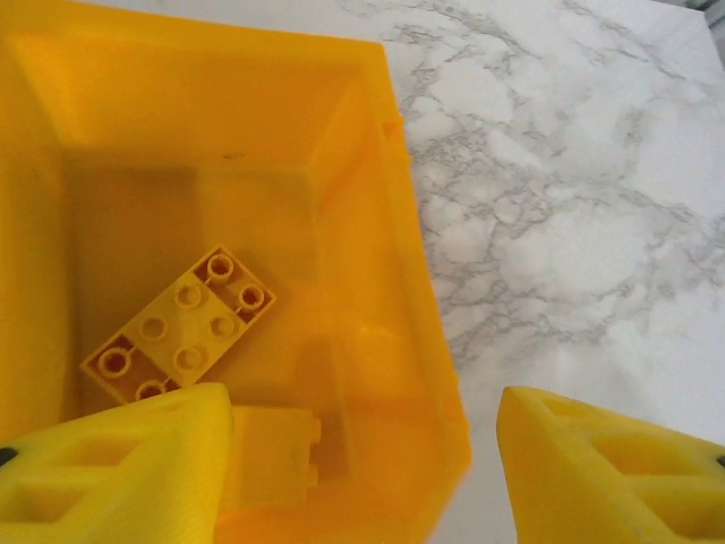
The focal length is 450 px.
the yellow lego at [179, 334] major axis length ... 6.3 cm
the yellow lego at [179, 334] breadth ... 3.1 cm
the yellow lego at [179, 334] / the yellow bin at [162, 141] distance ... 7.7 cm
